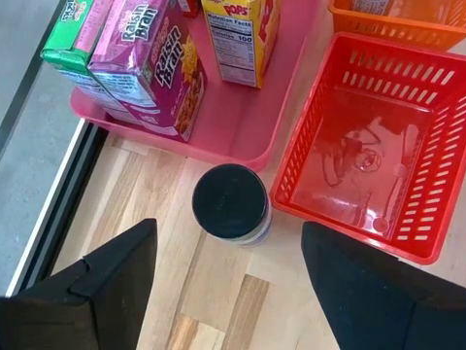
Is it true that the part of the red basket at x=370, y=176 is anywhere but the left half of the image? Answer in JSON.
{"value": "yes"}

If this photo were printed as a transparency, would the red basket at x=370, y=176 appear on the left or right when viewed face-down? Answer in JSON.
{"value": "left"}

